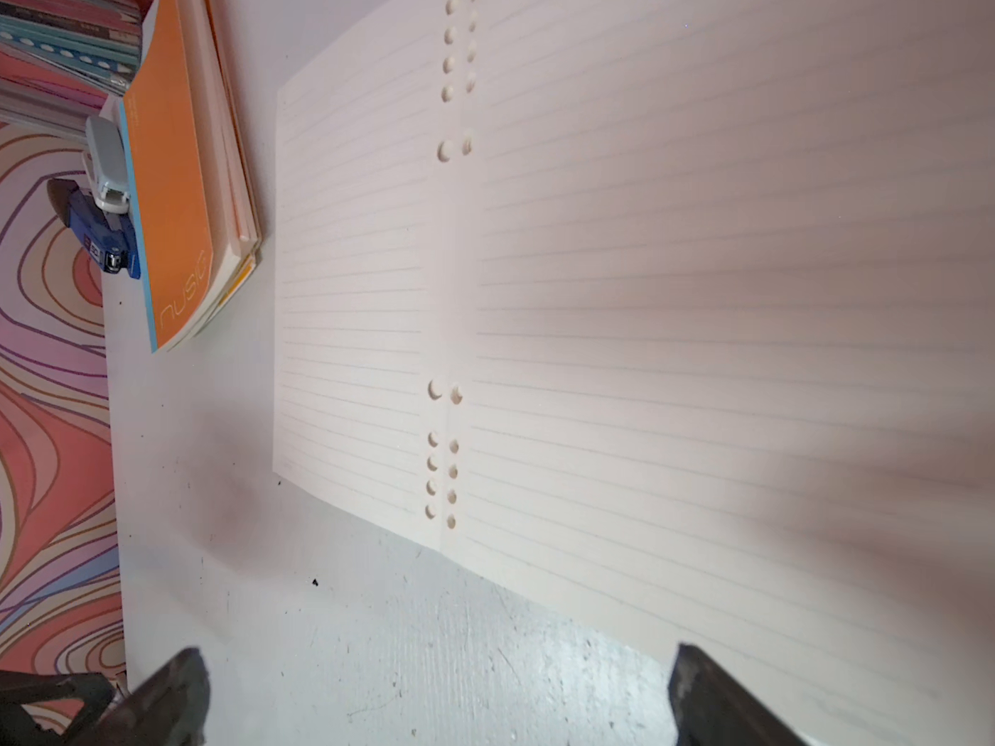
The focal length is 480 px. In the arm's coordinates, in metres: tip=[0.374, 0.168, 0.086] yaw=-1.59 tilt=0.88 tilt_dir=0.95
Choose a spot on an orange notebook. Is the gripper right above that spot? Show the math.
Orange notebook: pixel (168, 209)
Spot straight below the gripper: (612, 580)
Gap right in the picture ~ -0.326 m
Gap up in the picture ~ 0.179 m
Picture right, in the arm's axes = (cos(yaw), sin(yaw)) = (cos(-1.59), sin(-1.59)) = (-0.019, -1.000)
Picture up, in the arm's axes = (-sin(yaw), cos(yaw)) = (1.000, -0.019)
Move = gap right * picture right + gap up * picture up = -0.326 * (-0.019, -1.000) + 0.179 * (1.000, -0.019) = (0.185, 0.323) m
New position = tip + move = (0.374, 0.168) + (0.185, 0.323) = (0.559, 0.491) m
Length of the move = sqrt(0.185**2 + 0.323**2) = 0.372 m
Lined up (within 0.02 m)? 0.372 >= 0.02, so no
